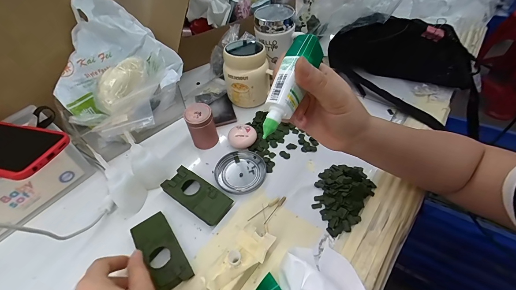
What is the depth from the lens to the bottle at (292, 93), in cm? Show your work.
Edges: (316, 36), (262, 138)
True size across the view: about 10.0 cm
Size in the image = sqrt((316 - 262)^2 + (138 - 36)^2) = 115 px
Focal length: about 260 px
Distance from the camera = focal length * true size / size in the image = 260 * 10.0 / 115 = 22.6 cm
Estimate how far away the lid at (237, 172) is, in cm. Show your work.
Edges: (213, 172), (266, 172)
True size across the view: about 8.5 cm
Size in the image = 266 - 213 = 53 px
Distance from the camera = focal length * true size / size in the image = 260 * 8.5 / 53 = 41.7 cm
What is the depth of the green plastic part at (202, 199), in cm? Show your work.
Edges: (173, 176), (224, 216)
True size across the view: about 9.5 cm
Size in the image = sqrt((224 - 173)^2 + (216 - 176)^2) = 65 px
Distance from the camera = focal length * true size / size in the image = 260 * 9.5 / 65 = 38.0 cm
